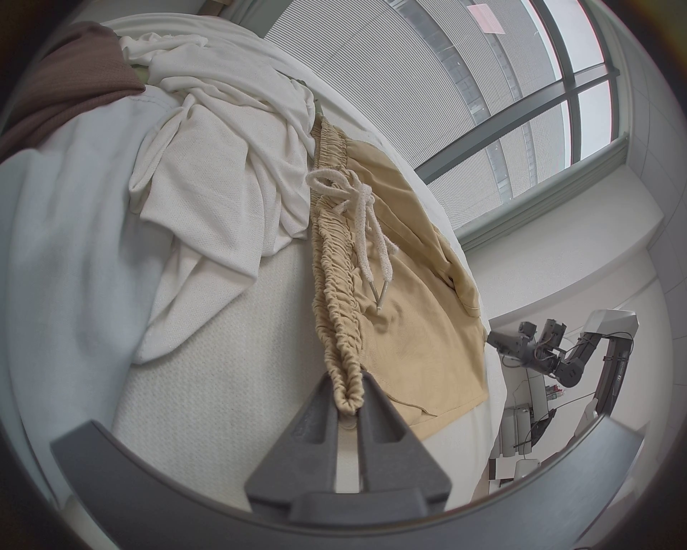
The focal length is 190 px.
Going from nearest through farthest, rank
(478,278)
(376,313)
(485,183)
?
(376,313) < (485,183) < (478,278)

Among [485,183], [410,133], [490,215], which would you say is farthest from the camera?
[490,215]

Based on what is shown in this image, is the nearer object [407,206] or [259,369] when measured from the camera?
[259,369]

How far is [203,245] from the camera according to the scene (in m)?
0.060

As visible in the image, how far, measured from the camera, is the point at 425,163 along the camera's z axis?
1198mm

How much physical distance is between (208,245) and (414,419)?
0.191 metres

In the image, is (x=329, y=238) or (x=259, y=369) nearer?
(x=259, y=369)

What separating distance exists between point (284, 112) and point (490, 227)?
2009 mm

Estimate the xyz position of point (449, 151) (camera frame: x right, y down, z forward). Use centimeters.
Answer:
(76.9, -89.4, 107.0)

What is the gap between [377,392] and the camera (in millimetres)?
65

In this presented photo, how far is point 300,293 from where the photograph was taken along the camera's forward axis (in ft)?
0.370

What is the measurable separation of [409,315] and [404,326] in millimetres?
17

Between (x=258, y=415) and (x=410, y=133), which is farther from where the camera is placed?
(x=410, y=133)

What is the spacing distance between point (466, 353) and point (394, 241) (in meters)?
0.248

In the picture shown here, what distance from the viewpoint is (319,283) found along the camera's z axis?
9.8 centimetres

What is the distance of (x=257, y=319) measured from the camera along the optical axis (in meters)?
0.088

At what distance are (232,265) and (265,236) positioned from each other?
0.095ft

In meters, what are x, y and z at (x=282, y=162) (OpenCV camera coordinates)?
(-0.036, -0.067, 0.097)

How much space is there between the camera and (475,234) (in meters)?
1.530

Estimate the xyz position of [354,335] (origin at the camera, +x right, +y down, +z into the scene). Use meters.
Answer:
(0.005, 0.028, 0.084)

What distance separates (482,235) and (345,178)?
2011 millimetres

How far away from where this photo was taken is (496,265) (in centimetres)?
155.3

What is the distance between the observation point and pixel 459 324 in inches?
10.90
